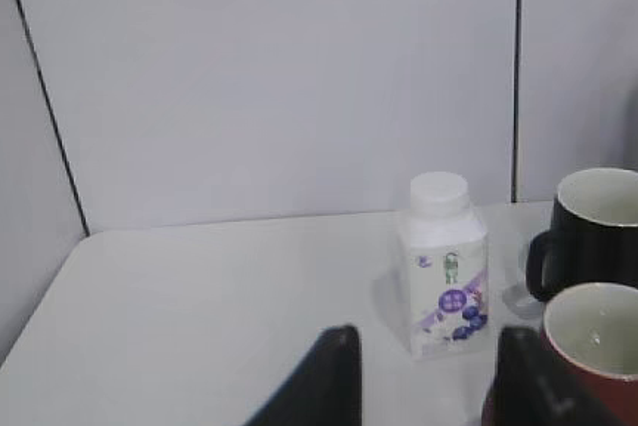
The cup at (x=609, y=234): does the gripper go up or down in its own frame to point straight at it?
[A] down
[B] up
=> [A] down
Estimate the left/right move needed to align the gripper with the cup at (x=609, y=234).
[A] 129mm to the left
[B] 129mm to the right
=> [B] 129mm to the right
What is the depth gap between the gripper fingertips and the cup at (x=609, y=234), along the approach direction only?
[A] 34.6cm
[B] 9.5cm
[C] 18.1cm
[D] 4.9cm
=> [A] 34.6cm
